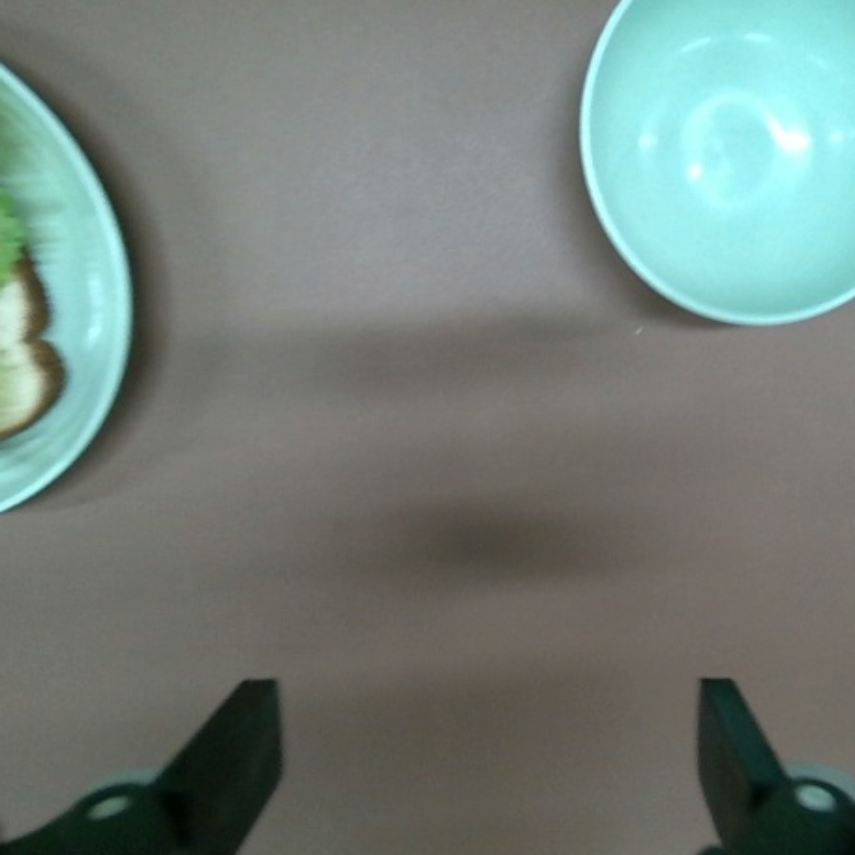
Query: What's the distance from the claw tips to the green bowl at <765, 105> (centimetres)?
Result: 24.8
